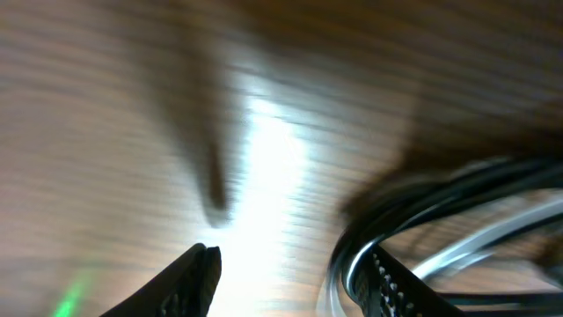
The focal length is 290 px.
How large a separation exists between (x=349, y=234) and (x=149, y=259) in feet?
0.279

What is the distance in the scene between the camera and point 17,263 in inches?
5.21

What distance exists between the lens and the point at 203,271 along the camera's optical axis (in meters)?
0.091

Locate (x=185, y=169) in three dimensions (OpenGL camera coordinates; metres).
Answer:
(-0.029, -0.003, -0.084)

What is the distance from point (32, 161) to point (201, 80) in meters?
0.064

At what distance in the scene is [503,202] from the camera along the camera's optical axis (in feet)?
0.275

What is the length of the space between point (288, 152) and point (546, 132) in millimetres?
63

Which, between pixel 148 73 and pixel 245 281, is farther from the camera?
pixel 245 281

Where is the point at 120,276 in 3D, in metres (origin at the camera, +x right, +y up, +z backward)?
(-0.079, -0.056, -0.136)

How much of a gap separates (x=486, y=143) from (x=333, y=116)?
0.040m

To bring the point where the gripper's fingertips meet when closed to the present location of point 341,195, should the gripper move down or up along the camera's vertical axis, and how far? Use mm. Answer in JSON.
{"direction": "up", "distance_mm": 22}

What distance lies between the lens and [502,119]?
67 millimetres

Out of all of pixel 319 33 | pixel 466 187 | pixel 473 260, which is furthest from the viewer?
pixel 473 260

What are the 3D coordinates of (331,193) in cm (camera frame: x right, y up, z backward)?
(1.5, -1.0, -8.7)

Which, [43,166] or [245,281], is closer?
[43,166]

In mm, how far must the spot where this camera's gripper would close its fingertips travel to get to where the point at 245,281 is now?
45

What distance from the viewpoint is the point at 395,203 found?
0.089 m

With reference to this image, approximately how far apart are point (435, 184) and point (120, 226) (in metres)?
0.109

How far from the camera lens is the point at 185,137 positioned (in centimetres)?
7.6

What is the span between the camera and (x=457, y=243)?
9.8 cm

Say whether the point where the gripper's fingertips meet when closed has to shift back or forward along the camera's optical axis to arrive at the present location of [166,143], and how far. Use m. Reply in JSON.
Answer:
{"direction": "back", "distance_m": 0.018}

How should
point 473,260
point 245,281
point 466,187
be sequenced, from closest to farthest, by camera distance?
point 466,187 < point 473,260 < point 245,281

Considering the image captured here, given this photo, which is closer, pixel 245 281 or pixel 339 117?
pixel 339 117

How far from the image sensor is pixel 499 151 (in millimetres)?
73

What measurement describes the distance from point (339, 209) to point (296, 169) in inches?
0.88

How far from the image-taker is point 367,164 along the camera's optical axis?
7.8 centimetres

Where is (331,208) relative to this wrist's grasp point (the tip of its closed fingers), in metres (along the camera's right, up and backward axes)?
(0.016, 0.018, 0.003)
